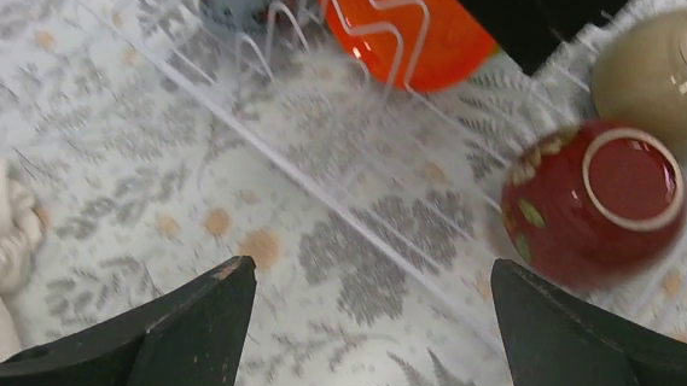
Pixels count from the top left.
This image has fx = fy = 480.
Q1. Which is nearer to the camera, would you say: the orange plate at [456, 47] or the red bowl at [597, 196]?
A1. The nearer one is the red bowl.

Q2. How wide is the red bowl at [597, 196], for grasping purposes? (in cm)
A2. That'd be about 10.4 centimeters.

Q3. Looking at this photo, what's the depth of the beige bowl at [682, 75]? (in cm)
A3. 29.1 centimeters from the camera.

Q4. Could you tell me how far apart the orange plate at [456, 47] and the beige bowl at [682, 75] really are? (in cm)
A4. ~14.1 centimeters

